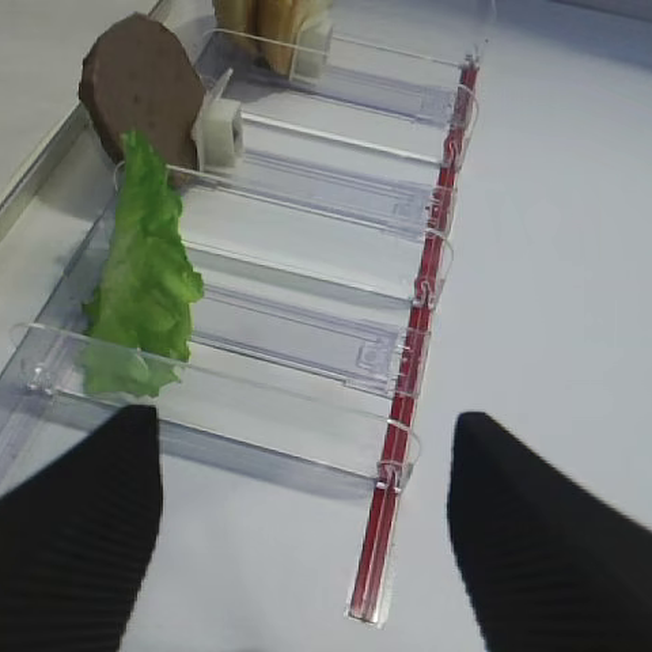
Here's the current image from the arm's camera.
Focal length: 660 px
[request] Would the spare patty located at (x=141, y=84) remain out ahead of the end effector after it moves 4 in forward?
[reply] yes
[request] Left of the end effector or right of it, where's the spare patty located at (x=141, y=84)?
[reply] left
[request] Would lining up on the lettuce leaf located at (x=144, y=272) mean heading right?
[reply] no
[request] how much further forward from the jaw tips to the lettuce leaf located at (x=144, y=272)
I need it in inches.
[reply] 5.9
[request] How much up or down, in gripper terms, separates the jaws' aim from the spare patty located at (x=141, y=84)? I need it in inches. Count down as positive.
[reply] -1.8
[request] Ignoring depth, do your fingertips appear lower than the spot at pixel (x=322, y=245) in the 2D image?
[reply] yes
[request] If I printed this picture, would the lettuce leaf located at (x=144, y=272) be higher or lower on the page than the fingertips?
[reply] higher
